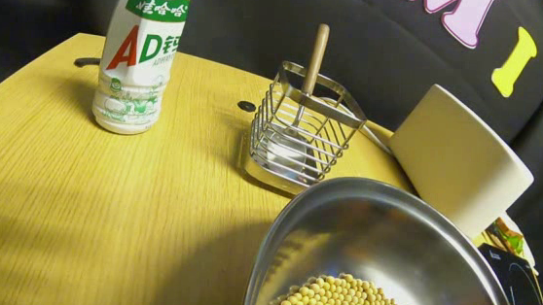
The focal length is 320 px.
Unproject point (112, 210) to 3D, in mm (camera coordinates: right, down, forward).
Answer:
(-103, 41, 184)

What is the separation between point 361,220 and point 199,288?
13.3 cm

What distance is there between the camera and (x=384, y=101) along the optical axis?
0.760 metres

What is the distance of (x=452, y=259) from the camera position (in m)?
0.245

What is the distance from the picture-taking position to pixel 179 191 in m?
0.230

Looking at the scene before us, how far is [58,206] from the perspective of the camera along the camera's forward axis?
0.165 meters

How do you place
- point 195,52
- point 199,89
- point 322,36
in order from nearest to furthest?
point 322,36 → point 199,89 → point 195,52

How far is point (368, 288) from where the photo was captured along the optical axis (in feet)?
0.768

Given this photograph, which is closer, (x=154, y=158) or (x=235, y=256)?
(x=235, y=256)

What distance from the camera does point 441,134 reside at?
44.2 cm

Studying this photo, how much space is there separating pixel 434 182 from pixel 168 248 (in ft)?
1.310

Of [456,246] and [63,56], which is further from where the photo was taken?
[63,56]

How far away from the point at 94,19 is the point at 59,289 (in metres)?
0.540

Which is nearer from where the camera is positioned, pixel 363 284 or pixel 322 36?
pixel 363 284

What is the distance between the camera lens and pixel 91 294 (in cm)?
13.0

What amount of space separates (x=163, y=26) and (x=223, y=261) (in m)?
0.197

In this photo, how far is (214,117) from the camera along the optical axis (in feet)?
1.167

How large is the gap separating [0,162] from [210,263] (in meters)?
0.175

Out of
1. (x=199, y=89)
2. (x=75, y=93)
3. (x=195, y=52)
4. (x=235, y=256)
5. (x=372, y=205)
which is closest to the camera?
(x=235, y=256)

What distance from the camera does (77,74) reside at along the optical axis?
1.031ft

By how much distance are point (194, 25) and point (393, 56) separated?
1.476 feet

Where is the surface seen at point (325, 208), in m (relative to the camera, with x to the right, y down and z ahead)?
(0.036, 0.040, 0.204)

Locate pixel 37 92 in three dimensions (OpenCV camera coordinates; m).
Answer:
(-0.227, -0.083, 0.252)
